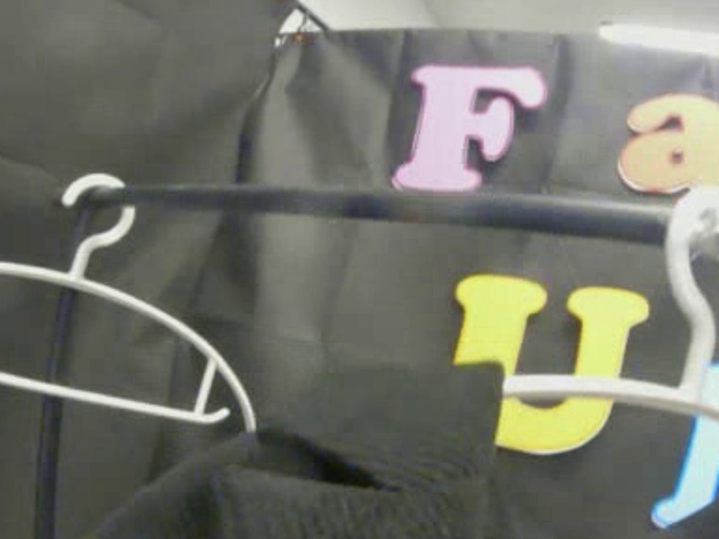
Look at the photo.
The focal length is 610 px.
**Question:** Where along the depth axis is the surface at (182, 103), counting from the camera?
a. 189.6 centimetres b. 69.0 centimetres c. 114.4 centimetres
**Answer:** c

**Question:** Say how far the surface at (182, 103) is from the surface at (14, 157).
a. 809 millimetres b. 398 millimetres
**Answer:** b

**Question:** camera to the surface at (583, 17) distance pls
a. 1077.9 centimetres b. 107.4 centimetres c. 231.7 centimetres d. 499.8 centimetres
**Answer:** c

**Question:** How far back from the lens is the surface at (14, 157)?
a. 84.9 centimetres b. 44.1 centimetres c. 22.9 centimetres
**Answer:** a

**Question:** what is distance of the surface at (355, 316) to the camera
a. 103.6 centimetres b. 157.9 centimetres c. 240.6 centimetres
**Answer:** a

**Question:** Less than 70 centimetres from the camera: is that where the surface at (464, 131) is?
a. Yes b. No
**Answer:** b

